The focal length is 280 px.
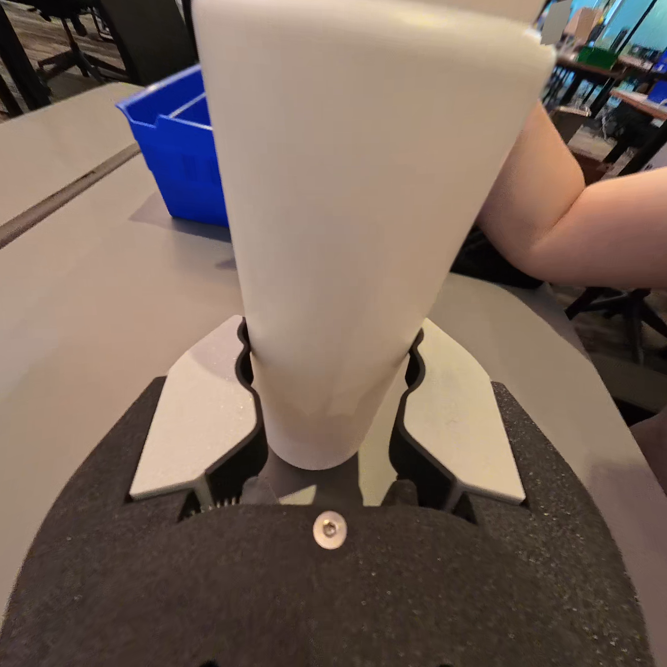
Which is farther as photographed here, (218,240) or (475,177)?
(218,240)

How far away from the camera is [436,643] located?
38 millimetres

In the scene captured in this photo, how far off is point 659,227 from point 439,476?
0.343m

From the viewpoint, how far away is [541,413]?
24.4cm

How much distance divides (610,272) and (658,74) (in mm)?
5970

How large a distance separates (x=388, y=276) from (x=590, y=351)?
5.876 ft

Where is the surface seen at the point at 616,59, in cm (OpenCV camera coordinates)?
(288.4, -279.9, 285.6)

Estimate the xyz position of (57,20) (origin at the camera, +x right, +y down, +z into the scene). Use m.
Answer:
(-3.096, -3.508, 3.135)

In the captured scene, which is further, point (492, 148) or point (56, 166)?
point (56, 166)

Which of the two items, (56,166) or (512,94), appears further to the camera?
(56,166)

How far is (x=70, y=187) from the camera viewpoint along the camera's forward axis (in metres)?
0.320

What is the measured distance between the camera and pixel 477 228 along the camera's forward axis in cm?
38.7

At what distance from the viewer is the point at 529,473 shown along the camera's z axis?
0.208 ft

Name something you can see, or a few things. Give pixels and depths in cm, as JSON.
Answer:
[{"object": "blue bin", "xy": [176, 144], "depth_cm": 24.9}, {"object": "white bottle", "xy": [354, 202], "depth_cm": 5.6}, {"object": "grey counter", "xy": [90, 307], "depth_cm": 22.9}]

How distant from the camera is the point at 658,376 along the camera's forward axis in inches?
17.67

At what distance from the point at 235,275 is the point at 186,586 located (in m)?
0.267

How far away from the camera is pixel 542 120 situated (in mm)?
267

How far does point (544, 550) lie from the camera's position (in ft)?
0.167
